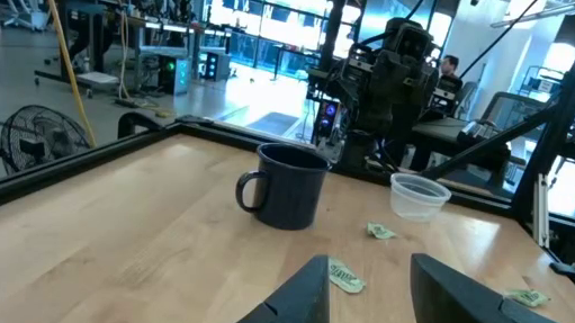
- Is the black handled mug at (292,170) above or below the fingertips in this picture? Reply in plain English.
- The black handled mug at (292,170) appears above the fingertips in the picture.
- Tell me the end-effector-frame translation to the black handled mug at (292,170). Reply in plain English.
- Go 6.4 cm left, 6.3 cm down and 34.5 cm forward.
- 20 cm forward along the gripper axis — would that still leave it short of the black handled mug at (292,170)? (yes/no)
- Yes.
